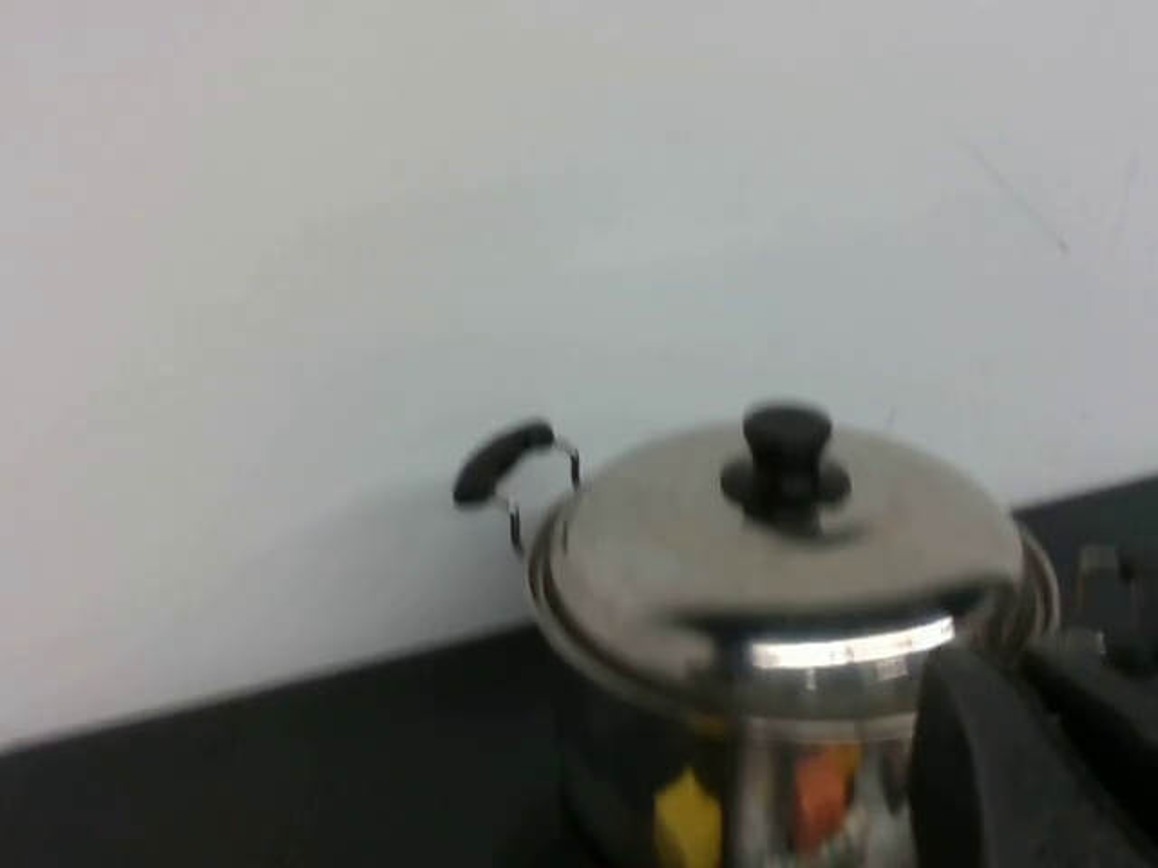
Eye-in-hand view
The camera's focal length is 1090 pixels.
Can you estimate how long the lid is? [inches] -> 8.4
Figure out whether the lid or the pot handle at x=500, y=452 is nearer the camera. -> lid
